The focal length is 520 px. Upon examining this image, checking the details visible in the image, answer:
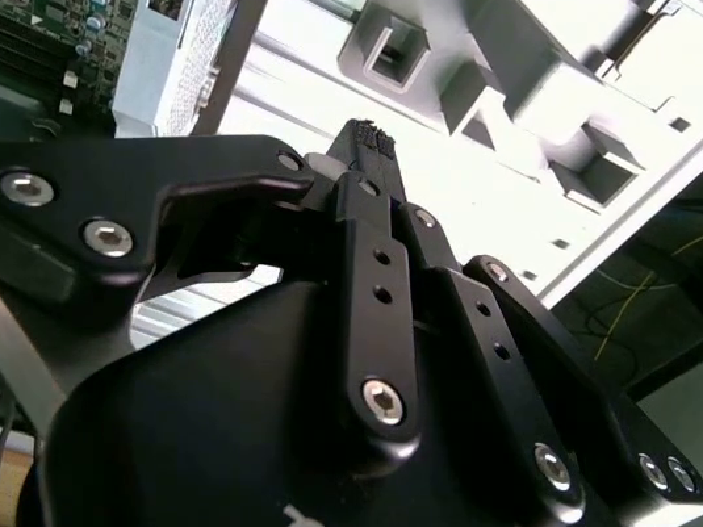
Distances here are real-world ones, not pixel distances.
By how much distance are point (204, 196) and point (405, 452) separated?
0.058 metres

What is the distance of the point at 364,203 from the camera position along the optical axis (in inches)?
4.77

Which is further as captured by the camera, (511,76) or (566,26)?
(566,26)

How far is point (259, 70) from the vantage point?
34.3 centimetres

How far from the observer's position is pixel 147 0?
0.160 metres

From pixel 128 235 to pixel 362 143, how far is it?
0.098 metres

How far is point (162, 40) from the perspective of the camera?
16.7 centimetres

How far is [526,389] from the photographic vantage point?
9.1 centimetres

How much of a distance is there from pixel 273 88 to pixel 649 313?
63.56 inches

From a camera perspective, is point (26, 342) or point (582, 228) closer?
point (26, 342)

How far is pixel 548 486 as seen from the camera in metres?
0.074

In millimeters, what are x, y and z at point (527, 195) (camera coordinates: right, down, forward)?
(136, -53, 409)

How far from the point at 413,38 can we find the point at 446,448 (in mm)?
284

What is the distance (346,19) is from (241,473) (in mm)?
317

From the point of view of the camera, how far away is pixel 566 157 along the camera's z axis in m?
0.381

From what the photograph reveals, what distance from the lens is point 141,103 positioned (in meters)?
0.181

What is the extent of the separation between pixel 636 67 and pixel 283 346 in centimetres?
33.3

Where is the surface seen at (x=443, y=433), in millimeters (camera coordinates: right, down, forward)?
(14, 27, 84)

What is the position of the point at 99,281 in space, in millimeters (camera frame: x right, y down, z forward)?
(-34, 2, 68)

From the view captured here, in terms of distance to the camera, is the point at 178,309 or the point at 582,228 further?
the point at 178,309

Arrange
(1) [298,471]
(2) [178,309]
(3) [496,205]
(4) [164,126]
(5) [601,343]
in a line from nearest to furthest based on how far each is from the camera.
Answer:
(1) [298,471], (4) [164,126], (3) [496,205], (2) [178,309], (5) [601,343]

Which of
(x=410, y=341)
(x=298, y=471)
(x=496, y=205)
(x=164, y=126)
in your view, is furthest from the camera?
(x=496, y=205)

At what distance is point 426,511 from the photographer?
70mm
